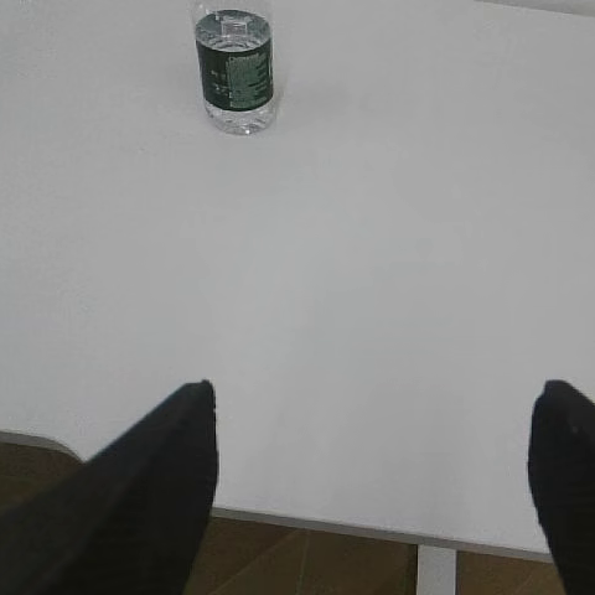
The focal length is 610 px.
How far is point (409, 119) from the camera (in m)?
0.55
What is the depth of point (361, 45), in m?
0.62
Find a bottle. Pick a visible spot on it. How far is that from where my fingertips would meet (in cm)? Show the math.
Where the fingertips would meet: pixel (371, 402), depth: about 12.1 cm
Bottle: pixel (232, 27), depth: about 44.7 cm
Forward = object depth - fingertip depth = 44.7 - 12.1 = 32.6 cm
Right of the fingertips: about -10.5 cm
Down from the fingertips: about -20.6 cm
Straight-line distance = sqrt(forward^2 + right^2 + down^2) = sqrt(32.6^2 + (-10.5)^2 + (-20.6)^2) = 40.0 cm
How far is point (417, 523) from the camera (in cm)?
32.4
